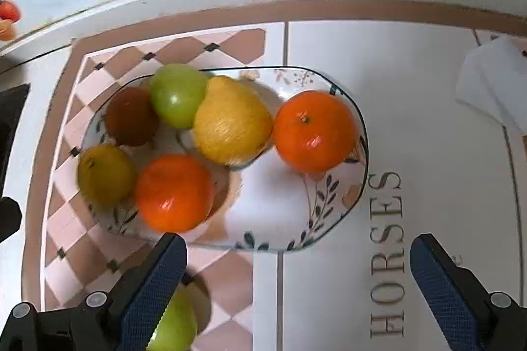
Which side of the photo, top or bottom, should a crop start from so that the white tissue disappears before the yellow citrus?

top

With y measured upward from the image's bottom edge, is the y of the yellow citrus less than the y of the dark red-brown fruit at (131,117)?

yes

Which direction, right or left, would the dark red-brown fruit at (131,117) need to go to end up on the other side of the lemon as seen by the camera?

right

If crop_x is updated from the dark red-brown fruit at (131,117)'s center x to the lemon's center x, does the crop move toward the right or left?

right

